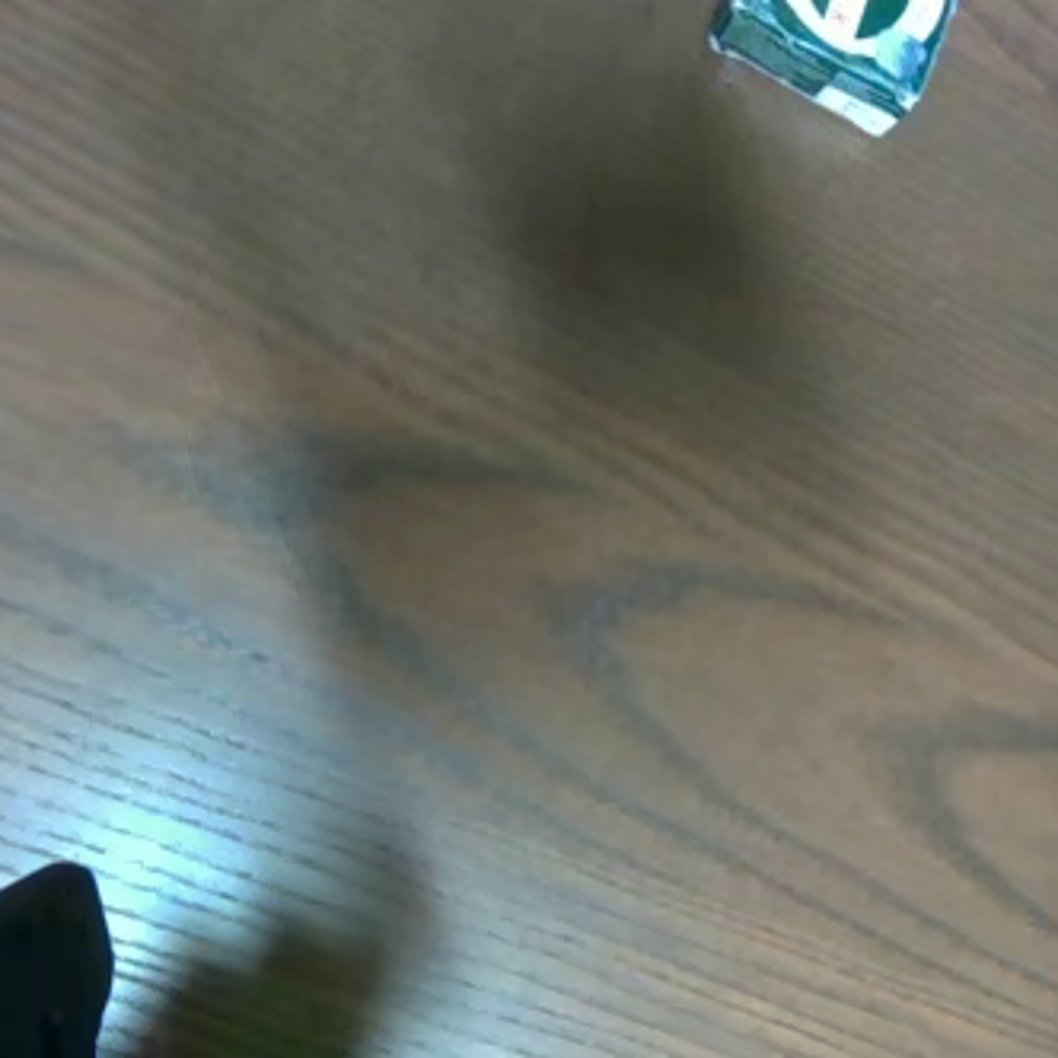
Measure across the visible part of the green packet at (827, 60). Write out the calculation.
Physical span ≈ 5.8 cm
Edges: (734, 60), (935, 60)
Apparent span = 935 - 734 = 201 px
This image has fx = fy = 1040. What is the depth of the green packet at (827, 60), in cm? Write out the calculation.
Depth = focal length * physical span / apparent span = 1040 * 5.8 / 201 = 30.0 cm
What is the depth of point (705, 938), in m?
0.290
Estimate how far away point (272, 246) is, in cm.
27.2
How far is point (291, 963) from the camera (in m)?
0.262
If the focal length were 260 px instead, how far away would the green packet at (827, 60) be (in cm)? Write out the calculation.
Depth = focal length * physical span / apparent span = 260 * 5.8 / 201 = 7.5 cm
